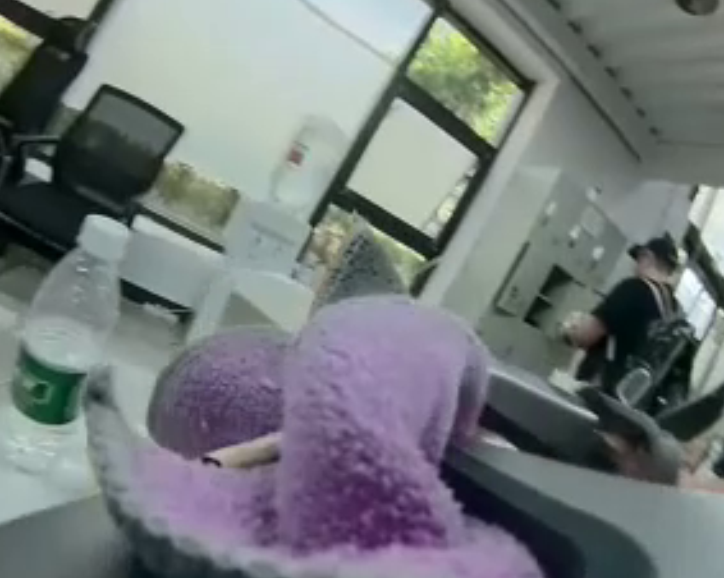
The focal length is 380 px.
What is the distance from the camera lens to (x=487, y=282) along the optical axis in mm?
2241

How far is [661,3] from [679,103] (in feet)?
3.109

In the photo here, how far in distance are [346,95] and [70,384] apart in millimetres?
2399

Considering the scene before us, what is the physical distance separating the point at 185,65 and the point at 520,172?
7.237 ft

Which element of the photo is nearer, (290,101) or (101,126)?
(101,126)

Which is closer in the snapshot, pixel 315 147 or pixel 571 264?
pixel 315 147

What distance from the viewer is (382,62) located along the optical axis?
2.254 m

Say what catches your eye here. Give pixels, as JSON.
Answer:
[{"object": "bunched purple fleece cloth", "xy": [321, 469]}]

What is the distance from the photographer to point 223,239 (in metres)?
2.324

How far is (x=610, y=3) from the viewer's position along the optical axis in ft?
5.582

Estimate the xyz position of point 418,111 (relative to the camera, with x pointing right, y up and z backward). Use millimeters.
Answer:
(382, 1212, -2436)

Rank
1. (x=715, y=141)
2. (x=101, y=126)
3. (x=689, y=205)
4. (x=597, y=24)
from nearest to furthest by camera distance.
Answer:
1. (x=101, y=126)
2. (x=597, y=24)
3. (x=715, y=141)
4. (x=689, y=205)

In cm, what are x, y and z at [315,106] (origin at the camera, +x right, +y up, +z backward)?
(-29.6, 113.9, -223.5)

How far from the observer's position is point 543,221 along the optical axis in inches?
83.06

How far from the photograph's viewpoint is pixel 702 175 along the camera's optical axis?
7.598ft

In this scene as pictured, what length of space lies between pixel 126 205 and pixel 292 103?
4.265 ft

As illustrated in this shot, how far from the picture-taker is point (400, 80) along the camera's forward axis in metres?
2.300

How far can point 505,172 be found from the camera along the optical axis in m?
2.488
